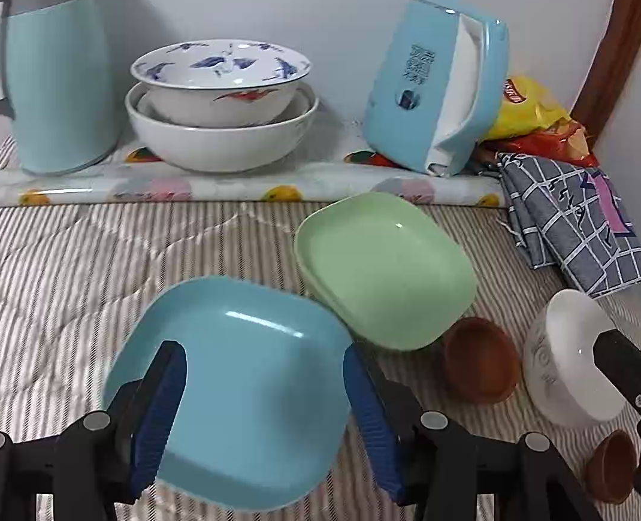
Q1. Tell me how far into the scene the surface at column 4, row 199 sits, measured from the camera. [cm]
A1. Approx. 26.5 centimetres.

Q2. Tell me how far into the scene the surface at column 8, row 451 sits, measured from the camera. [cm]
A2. Approx. 5.1 centimetres.

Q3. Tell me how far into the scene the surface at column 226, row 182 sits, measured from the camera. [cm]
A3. Approx. 32.7 centimetres.

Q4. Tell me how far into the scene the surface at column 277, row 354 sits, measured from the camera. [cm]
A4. Approx. 24.4 centimetres.

